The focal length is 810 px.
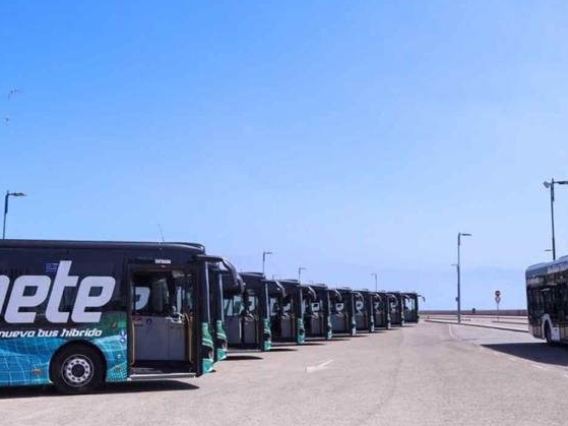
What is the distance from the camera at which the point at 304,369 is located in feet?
66.9

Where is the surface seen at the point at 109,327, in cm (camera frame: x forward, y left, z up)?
(1543, 333, -219)

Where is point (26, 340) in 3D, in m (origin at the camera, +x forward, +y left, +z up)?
(14.92, 4.74, -2.34)

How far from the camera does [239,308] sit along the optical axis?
27.3m

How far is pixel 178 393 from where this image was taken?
15082mm

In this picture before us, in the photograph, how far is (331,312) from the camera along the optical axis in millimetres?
40323

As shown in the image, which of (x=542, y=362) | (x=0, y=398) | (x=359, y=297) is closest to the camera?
(x=0, y=398)

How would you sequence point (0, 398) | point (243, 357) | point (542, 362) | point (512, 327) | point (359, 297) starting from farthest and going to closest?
point (512, 327)
point (359, 297)
point (243, 357)
point (542, 362)
point (0, 398)

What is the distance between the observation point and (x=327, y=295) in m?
37.9

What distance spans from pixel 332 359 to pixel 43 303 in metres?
11.2

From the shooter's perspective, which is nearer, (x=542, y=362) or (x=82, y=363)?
(x=82, y=363)

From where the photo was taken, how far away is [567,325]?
28146 millimetres

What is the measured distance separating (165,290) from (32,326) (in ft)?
9.62

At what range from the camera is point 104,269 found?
51.5ft

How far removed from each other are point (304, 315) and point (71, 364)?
2085 cm

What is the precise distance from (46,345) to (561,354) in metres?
17.3

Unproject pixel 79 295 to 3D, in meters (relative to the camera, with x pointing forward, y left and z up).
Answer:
(15.40, 3.89, -1.57)

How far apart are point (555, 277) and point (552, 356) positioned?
5.09 m

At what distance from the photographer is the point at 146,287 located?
16561 mm

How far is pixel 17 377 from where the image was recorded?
14.8 m

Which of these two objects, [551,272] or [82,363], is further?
[551,272]

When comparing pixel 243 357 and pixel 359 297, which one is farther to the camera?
pixel 359 297

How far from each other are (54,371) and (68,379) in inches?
12.0
